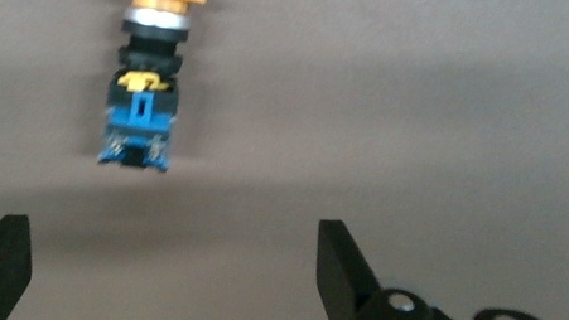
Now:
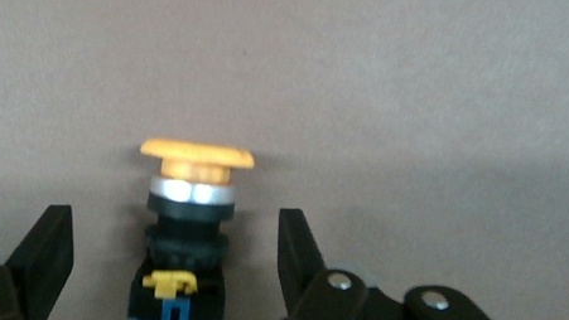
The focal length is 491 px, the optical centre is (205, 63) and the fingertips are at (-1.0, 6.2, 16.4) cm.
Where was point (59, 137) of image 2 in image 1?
out of view
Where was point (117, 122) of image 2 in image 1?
out of view
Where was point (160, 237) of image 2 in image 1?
[132, 51]
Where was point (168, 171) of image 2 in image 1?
[139, 2]
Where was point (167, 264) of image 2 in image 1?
[137, 69]
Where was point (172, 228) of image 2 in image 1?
[141, 44]
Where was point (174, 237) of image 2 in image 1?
[143, 51]
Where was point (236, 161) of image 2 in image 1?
out of view
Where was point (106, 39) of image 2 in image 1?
out of view
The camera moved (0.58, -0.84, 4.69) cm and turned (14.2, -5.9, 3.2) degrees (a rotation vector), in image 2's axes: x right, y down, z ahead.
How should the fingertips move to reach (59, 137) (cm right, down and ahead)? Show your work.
In image 1: out of view, so can't triangulate
Depth ~ 18.8 cm
Right of the camera = (x - centre x) * depth / focal length = (59 - 205) * 18.8 / 491 = -5.6 cm
Down from the camera = (y - centre y) * depth / focal length = (137 - 63) * 18.8 / 491 = 2.8 cm
From the fingertips = (right, down, depth) - fingertips = (-5.6, 2.8, 18.8) - (-1.0, 6.2, 16.4) = (-4.6, -3.4, 2.4) cm
Would closing now pinch that exact spot? no
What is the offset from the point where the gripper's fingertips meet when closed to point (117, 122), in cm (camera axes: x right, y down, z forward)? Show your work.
In image 1: out of view, so can't triangulate
Depth ~ 18.9 cm
Right of the camera = (x - centre x) * depth / focal length = (117 - 205) * 18.9 / 491 = -3.4 cm
Down from the camera = (y - centre y) * depth / focal length = (122 - 63) * 18.9 / 491 = 2.3 cm
From the fingertips = (right, down, depth) - fingertips = (-3.4, 2.3, 18.9) - (-1.0, 6.2, 16.4) = (-2.4, -3.9, 2.5) cm
Would closing now pinch that exact spot? no
